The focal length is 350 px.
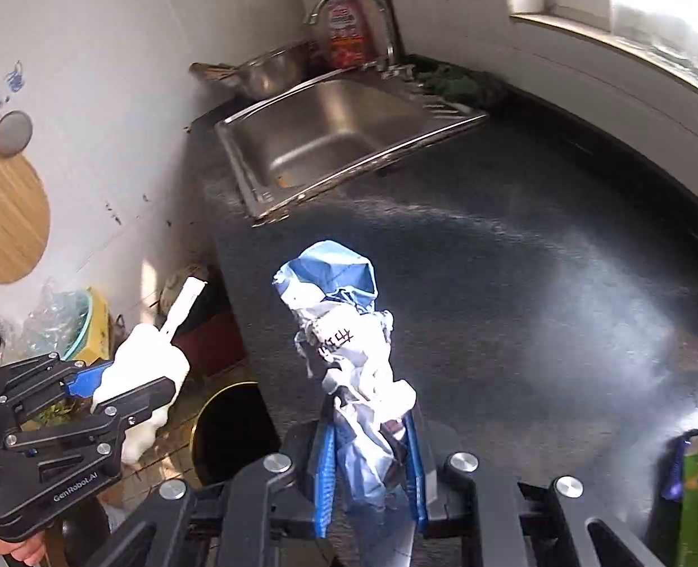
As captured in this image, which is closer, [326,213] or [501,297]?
[501,297]

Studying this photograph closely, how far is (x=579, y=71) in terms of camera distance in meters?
0.324

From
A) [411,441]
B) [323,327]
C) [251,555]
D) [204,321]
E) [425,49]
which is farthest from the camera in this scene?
[204,321]

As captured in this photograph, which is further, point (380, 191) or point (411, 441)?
point (380, 191)

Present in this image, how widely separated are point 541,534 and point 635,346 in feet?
0.854

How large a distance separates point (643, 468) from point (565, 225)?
25.4 cm

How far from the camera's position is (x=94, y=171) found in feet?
2.614

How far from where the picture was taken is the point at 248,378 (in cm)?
118.8

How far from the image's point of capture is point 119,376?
0.557 feet

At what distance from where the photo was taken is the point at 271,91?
0.739 metres

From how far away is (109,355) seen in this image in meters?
0.913

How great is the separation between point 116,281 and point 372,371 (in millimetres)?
1298

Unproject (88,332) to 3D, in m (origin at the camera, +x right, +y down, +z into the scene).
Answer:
(-0.812, 0.130, 0.837)

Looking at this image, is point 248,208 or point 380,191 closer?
point 380,191

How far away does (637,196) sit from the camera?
31.2 cm

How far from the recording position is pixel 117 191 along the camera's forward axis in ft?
2.894

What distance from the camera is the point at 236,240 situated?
0.429 metres

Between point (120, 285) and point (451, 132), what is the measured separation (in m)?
1.203

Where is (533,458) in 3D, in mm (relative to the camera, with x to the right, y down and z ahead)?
(131, 123, 198)

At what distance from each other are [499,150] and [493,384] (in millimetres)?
328

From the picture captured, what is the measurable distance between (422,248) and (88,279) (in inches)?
48.01

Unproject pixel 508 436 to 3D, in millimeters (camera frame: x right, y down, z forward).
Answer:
(116, 110, 213)

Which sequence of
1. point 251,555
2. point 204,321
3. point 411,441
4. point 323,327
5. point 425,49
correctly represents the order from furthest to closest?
point 204,321 > point 425,49 > point 323,327 > point 411,441 > point 251,555
